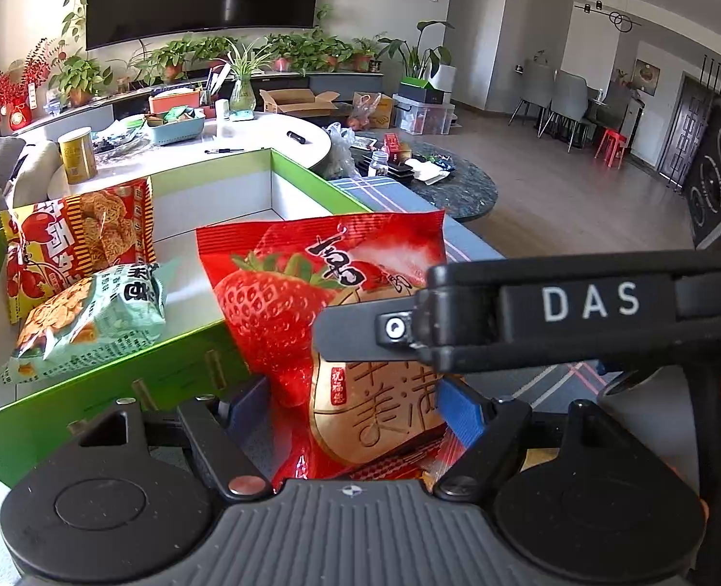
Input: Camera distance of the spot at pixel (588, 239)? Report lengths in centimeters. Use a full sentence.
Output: The spot at pixel (588, 239) sits 177.3 cm from the camera.
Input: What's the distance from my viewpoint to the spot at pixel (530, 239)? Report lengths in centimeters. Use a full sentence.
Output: The range from the camera to the spot at pixel (530, 239) is 163.7 cm.
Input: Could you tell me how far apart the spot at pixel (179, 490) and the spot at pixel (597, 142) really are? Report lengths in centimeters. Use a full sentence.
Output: The distance from the spot at pixel (179, 490) to the spot at pixel (597, 142) is 537.0 cm.
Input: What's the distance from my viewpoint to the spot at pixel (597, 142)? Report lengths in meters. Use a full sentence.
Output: In camera coordinates, the spot at pixel (597, 142) has a depth of 3.800 m.
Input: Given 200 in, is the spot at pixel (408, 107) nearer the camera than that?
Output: Yes
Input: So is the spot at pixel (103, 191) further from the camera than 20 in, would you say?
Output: No
